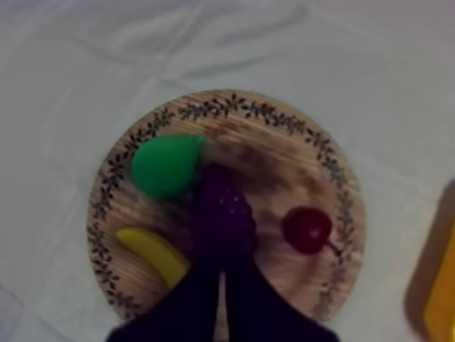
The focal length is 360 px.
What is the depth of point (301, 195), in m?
0.382
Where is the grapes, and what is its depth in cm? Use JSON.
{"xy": [225, 211], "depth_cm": 33.1}
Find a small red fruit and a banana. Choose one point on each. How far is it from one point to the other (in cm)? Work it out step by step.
Small red fruit: pixel (307, 227), depth ~ 33.5 cm
Banana: pixel (153, 256), depth ~ 33.5 cm
Difference in the image plane ~ 15.2 cm
Depth difference = 33.5 - 33.5 = 0.0 cm
Straight-line distance = sqrt(difference in the image plane**2 + depth difference**2) = sqrt(15.2**2 + 0.0**2) = 15.2 cm
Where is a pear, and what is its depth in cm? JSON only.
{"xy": [167, 165], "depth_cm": 33.6}
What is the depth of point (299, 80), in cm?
41.5
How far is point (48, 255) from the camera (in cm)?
36.9
